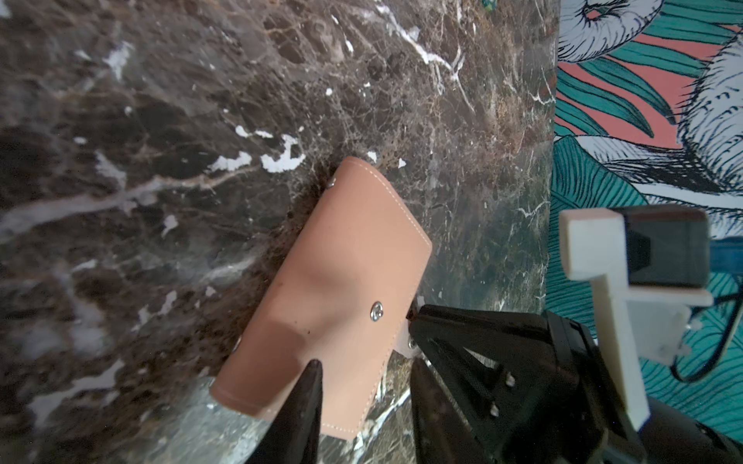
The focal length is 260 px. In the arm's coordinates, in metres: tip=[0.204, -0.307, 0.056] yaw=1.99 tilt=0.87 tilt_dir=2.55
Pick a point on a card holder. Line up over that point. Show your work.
Card holder: pixel (353, 261)
Where the gripper would land: (326, 353)
Offset right in the image ≈ 0.015 m
Offset up in the image ≈ 0.034 m
Image right, in the arm's axes = (cos(yaw), sin(yaw)) = (cos(1.99), sin(1.99)) = (-0.407, 0.913)
Image up, in the arm's axes = (-sin(yaw), cos(yaw)) = (-0.913, -0.407)
Move = offset right * image right + offset up * image up = 0.015 * (-0.407, 0.913) + 0.034 * (-0.913, -0.407) = (-0.037, 0.000) m
Target = tip + move = (0.204, -0.307) + (-0.037, 0.000) = (0.167, -0.307) m
Length of the move = sqrt((-0.037)^2 + 0.000^2) = 0.037 m
Lined up already (within 0.02 m)? 0.037 >= 0.02, so no
